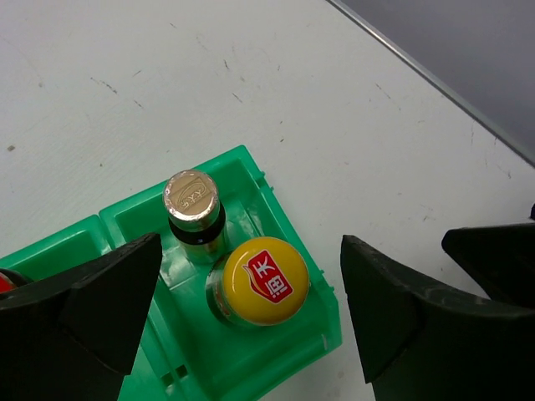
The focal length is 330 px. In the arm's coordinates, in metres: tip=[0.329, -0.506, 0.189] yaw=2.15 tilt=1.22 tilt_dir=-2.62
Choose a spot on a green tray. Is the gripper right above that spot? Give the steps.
Green tray: pixel (229, 372)
Spot straight below the gripper: (249, 240)
Gap right in the image ~ 0.003 m
Gap up in the image ~ -0.078 m
Image right, in the arm's axes = (cos(yaw), sin(yaw)) = (cos(2.15), sin(2.15)) = (-0.547, 0.837)
Image up, in the arm's axes = (-sin(yaw), cos(yaw)) = (-0.837, -0.547)
Move = gap right * image right + gap up * image up = 0.003 * (-0.547, 0.837) + (-0.078) * (-0.837, -0.547) = (0.064, 0.045) m
Target = tip + move = (0.329, -0.506) + (0.064, 0.045) = (0.393, -0.461) m
Distance to move = sqrt(0.064**2 + 0.045**2) = 0.078 m
Lined up (within 0.02 m)? 0.078 >= 0.02, so no
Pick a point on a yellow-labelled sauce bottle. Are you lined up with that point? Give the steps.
Yellow-labelled sauce bottle: pixel (257, 286)
Spot straight below the gripper: (249, 240)
Gap right in the image ~ 0.000 m
Gap up in the image ~ -0.022 m
Image right, in the arm's axes = (cos(yaw), sin(yaw)) = (cos(2.15), sin(2.15)) = (-0.547, 0.837)
Image up, in the arm's axes = (-sin(yaw), cos(yaw)) = (-0.837, -0.547)
Move = gap right * image right + gap up * image up = 0.000 * (-0.547, 0.837) + (-0.022) * (-0.837, -0.547) = (0.018, 0.012) m
Target = tip + move = (0.329, -0.506) + (0.018, 0.012) = (0.347, -0.494) m
Distance to move = sqrt(0.018**2 + 0.012**2) = 0.022 m
Lined up (within 0.02 m)? 0.022 >= 0.02, so no
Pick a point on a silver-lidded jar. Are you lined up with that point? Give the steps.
Silver-lidded jar: pixel (194, 206)
Spot straight below the gripper: (249, 240)
Gap right in the image ~ -0.027 m
Gap up in the image ~ 0.020 m
Image right, in the arm's axes = (cos(yaw), sin(yaw)) = (cos(2.15), sin(2.15)) = (-0.547, 0.837)
Image up, in the arm's axes = (-sin(yaw), cos(yaw)) = (-0.837, -0.547)
Move = gap right * image right + gap up * image up = -0.027 * (-0.547, 0.837) + 0.020 * (-0.837, -0.547) = (-0.002, -0.034) m
Target = tip + move = (0.329, -0.506) + (-0.002, -0.034) = (0.327, -0.540) m
Distance to move = sqrt((-0.002)**2 + (-0.034)**2) = 0.034 m
Lined up (within 0.02 m)? 0.034 >= 0.02, so no
